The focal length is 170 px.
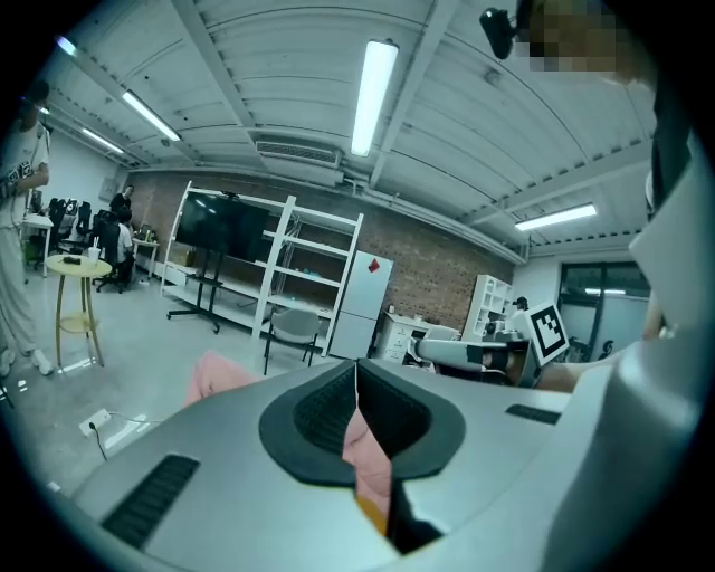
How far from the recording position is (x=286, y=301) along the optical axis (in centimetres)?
210.6

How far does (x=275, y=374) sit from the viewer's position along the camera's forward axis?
1470 millimetres

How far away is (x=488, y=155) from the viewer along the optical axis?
129.4 cm

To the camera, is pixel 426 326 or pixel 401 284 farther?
pixel 401 284

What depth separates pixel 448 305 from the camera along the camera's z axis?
2.89 m

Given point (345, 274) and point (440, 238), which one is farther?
point (440, 238)

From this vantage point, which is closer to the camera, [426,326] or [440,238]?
[426,326]

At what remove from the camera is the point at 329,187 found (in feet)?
8.22

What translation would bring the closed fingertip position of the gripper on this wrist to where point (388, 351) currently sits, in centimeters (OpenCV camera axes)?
(48.1, 94.3, 215.0)

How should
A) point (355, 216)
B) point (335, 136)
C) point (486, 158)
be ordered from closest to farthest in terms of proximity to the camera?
point (486, 158)
point (335, 136)
point (355, 216)

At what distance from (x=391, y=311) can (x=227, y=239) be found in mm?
2638

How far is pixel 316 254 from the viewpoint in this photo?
8.754 ft

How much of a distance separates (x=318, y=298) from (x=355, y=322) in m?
0.82

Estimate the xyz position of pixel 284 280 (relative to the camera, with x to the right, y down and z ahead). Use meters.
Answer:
(-1.118, -0.003, 2.607)

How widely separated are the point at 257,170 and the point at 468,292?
14.809 feet

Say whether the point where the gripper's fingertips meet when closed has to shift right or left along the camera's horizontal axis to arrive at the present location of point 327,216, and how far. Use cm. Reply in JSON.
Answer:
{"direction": "left", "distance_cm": 33.8}

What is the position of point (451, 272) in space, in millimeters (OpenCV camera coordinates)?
(1844, -172, 2902)

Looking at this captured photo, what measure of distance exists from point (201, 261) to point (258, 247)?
4.850 ft

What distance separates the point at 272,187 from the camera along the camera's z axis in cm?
255.5

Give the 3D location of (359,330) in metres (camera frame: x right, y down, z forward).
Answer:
(0.072, 0.648, 2.172)

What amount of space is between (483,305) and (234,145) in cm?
523.8

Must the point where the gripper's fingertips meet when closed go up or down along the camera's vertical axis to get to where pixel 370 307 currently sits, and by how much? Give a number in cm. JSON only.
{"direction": "down", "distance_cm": 29.5}

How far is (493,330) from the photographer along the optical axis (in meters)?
0.19

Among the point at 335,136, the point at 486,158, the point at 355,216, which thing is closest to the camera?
the point at 486,158

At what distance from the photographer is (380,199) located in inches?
98.69

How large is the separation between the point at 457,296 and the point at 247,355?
11.326 ft

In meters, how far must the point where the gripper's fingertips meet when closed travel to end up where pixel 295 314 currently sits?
1.37
